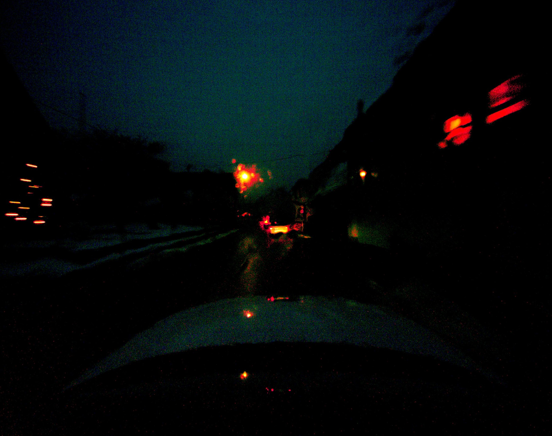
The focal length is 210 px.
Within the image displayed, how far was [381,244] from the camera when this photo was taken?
10.9 meters

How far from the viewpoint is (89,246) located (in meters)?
7.42

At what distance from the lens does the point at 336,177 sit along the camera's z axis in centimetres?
2091

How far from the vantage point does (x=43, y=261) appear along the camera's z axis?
6.57m

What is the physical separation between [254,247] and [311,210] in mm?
14254

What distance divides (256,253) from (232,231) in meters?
14.6

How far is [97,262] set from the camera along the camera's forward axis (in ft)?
23.4

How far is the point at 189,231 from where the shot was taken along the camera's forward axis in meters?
15.6

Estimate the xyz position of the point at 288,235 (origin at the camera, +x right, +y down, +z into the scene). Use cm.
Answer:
(74, 157, 1741)

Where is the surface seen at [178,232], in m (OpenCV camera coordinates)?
(-7.11, 1.10, 14.53)

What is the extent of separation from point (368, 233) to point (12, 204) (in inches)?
715

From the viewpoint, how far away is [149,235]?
12.2 m

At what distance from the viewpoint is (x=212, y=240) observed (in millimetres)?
14466

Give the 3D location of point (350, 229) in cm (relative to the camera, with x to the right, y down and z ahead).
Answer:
(481, 88, 1417)

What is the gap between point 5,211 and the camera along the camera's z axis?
1126cm

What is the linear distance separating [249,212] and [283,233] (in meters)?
57.9

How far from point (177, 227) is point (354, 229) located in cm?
1711
